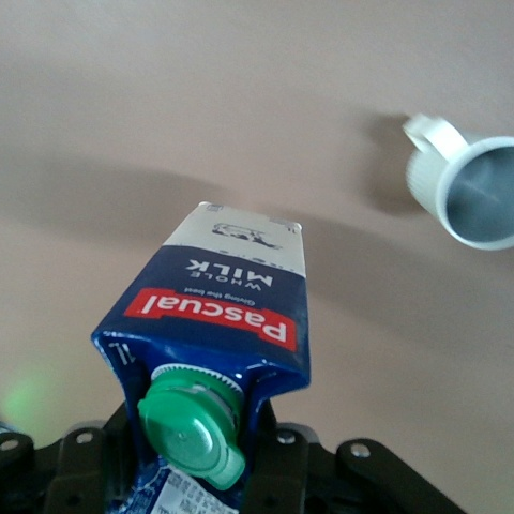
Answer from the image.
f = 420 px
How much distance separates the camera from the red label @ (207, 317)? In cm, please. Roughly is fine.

12

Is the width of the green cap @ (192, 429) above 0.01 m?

yes

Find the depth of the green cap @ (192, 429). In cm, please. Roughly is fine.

11

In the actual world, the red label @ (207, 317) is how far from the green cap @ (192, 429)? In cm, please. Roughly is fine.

3

